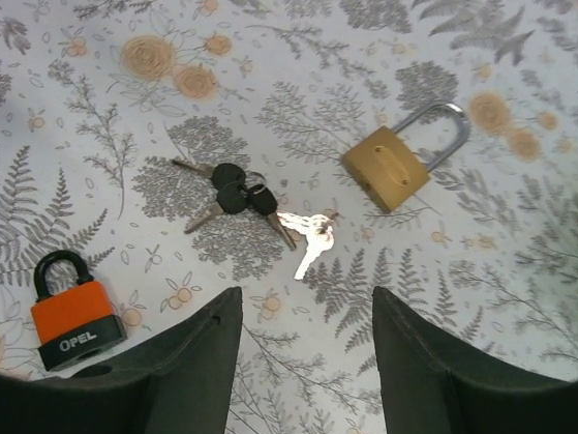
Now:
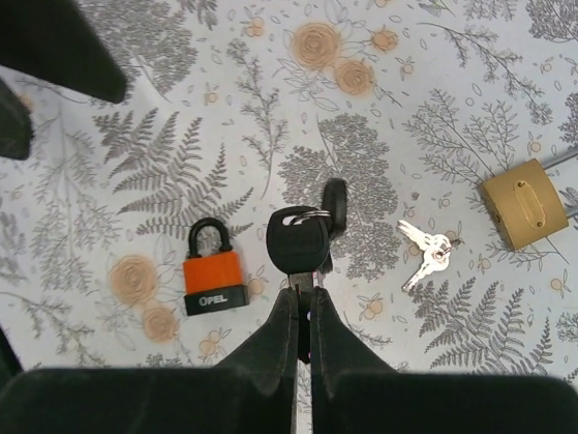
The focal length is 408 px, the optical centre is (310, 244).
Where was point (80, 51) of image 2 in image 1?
moved
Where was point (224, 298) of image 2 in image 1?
[93, 335]
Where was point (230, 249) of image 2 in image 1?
[90, 279]
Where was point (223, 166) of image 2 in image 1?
[66, 192]
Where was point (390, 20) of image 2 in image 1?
[219, 26]
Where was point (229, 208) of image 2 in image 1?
[81, 237]
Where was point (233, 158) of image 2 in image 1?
[76, 183]
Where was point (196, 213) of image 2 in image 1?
[41, 251]
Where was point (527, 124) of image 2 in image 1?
[369, 100]
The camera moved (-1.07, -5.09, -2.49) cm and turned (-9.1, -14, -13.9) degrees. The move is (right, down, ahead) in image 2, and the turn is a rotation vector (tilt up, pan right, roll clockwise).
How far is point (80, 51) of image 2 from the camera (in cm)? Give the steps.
In image 1: it moved, so can't triangulate
Depth by eye ≈ 17.5 cm
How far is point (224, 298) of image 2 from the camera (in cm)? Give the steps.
In image 1: (93, 335)
Lens distortion: small
Corrected for the turn = (93, 335) rotated by (9.1, 14, 13.9) degrees = (203, 226)
Parallax in y = 226 - 298 = -72 px
Pixels from centre = 226 - 244 = -18 px
Depth = (focal length × move down - pixels from centre × move ahead) / parallax = (408 × (-5.09) - (-18) × (-2.49)) / (-72) = (-2076.72 - 44.82) / (-72) = -2121.54 / (-72) = 29.5 cm
